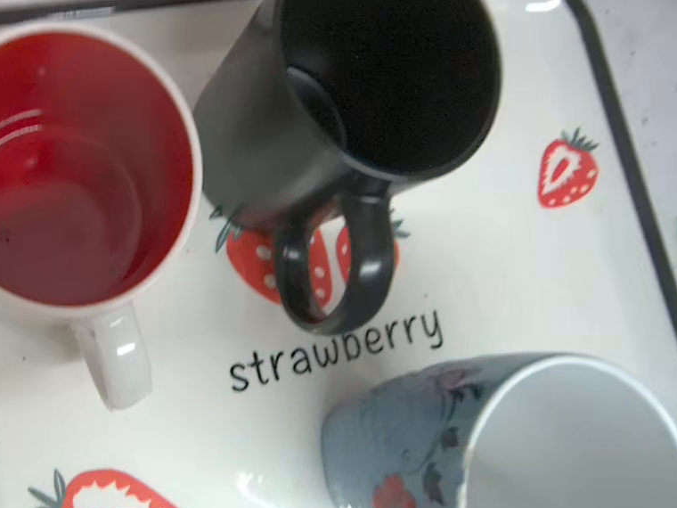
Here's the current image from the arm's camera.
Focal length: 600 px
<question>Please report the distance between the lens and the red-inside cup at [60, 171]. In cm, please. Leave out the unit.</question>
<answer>23.2</answer>
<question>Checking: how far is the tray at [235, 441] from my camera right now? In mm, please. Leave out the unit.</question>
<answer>257</answer>
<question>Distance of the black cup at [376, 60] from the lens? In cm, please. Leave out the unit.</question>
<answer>26.3</answer>
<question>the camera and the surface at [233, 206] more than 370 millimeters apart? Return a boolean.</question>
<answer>false</answer>
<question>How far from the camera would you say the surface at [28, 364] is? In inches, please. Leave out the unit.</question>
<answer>8.6</answer>
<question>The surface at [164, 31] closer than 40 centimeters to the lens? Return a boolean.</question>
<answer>true</answer>
